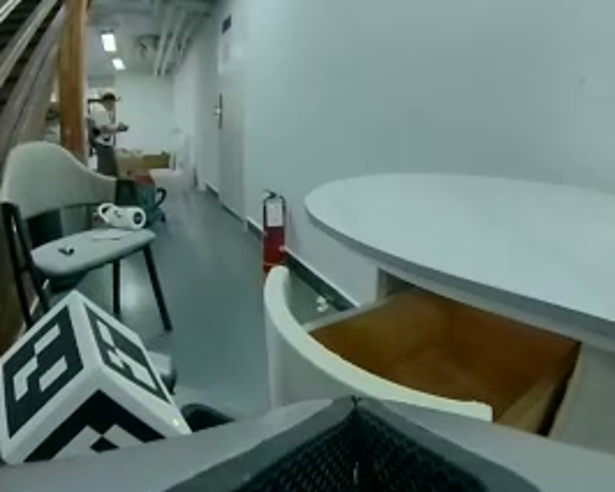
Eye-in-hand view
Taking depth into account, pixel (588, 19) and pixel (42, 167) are 1.736 metres apart.
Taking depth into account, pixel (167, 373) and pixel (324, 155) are 1.492 metres apart.
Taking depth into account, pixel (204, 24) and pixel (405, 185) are 4.875 metres apart.
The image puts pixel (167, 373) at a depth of 0.207 metres.
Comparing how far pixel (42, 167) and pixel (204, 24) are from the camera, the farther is pixel (204, 24).
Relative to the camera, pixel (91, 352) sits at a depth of 0.138 metres.
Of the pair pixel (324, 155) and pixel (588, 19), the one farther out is pixel (324, 155).
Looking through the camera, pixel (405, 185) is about 0.482 metres away.
